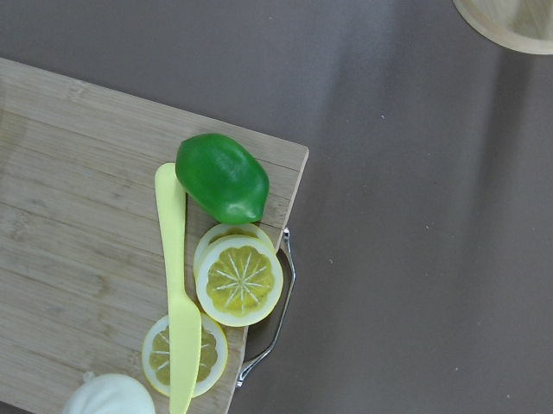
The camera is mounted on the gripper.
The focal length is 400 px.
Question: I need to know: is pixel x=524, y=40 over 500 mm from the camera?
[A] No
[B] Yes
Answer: A

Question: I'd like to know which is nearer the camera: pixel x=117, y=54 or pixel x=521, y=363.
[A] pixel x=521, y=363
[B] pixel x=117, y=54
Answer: A

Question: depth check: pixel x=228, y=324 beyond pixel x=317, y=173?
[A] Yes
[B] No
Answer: B

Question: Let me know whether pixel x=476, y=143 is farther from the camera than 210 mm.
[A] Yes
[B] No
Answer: A

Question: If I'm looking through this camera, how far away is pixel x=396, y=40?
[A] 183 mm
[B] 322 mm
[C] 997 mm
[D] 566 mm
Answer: B

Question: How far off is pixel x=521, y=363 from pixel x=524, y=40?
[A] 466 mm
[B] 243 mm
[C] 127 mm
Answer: B

